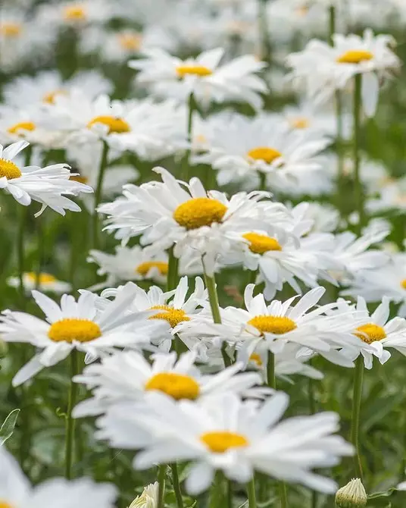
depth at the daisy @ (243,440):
54 cm
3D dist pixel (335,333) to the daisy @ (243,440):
11 cm
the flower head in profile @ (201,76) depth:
98 cm
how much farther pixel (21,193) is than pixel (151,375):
10 cm
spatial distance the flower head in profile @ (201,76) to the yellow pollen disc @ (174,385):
43 cm
